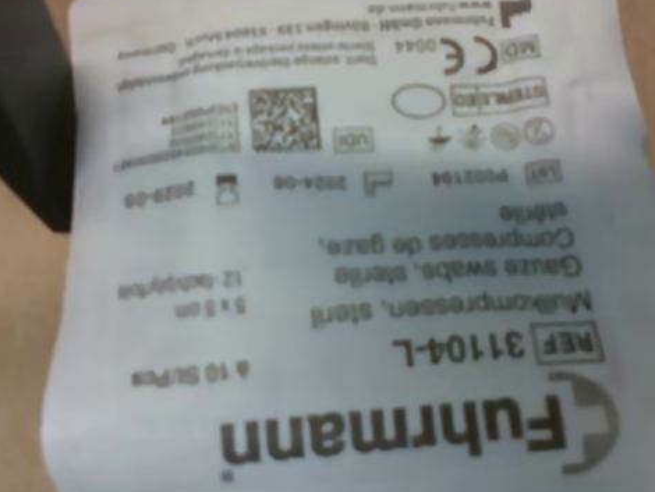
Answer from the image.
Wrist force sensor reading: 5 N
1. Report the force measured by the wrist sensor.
5 N
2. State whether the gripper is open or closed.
I can't tell, as too little of the gripper can be made out.
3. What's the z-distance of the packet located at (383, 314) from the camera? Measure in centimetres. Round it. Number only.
9
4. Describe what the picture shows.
A blurry, upside-down view of a white Fuhrmann packet of sterile gauze swabs on a brownish surface, with a dark object at the left edge.
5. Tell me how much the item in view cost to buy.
Can't tell from the photo.
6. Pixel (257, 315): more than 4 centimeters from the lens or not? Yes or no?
Yes.
